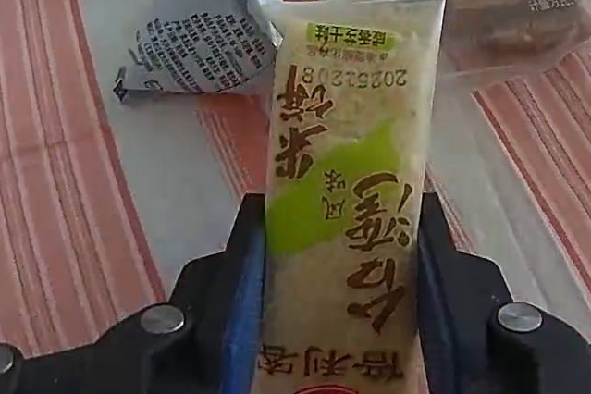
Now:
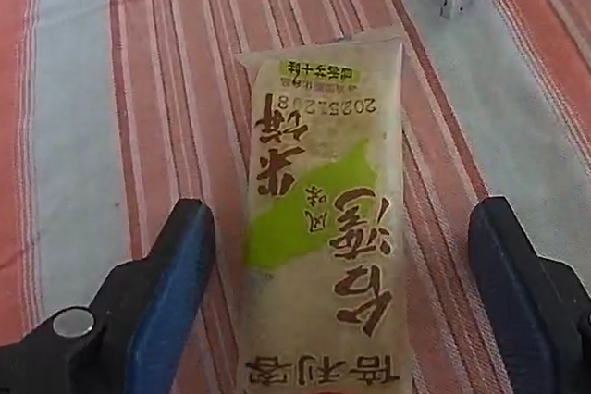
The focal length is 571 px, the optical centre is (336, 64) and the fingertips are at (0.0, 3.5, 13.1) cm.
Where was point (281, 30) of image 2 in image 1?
[13, 236]
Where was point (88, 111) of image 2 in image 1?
out of view
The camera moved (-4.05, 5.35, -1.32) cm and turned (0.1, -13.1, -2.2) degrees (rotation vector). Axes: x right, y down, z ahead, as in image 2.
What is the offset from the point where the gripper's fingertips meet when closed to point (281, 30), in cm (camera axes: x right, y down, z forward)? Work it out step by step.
In image 1: (13, 236)
Lens distortion: too large to triangulate
Depth ~ 15.6 cm
Right of the camera = (x - centre x) * depth / focal length = (281 - 336) * 15.6 / 571 = -1.5 cm
Down from the camera = (y - centre y) * depth / focal length = (30 - 64) * 15.6 / 571 = -0.9 cm
From the fingertips = (right, down, depth) - fingertips = (-1.5, -0.9, 15.6) - (0.0, 3.5, 13.1) = (-1.5, -4.4, 2.5) cm
Between the fingers? no
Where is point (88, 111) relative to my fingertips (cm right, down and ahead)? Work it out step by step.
In image 1: out of view, so can't triangulate
Depth ~ 14.3 cm
Right of the camera ~ -6.7 cm
Down from the camera ~ 1.3 cm
From the fingertips = (right, down, depth) - fingertips = (-6.7, 1.3, 14.3) - (0.0, 3.5, 13.1) = (-6.7, -2.2, 1.2) cm
Between the fingers? no
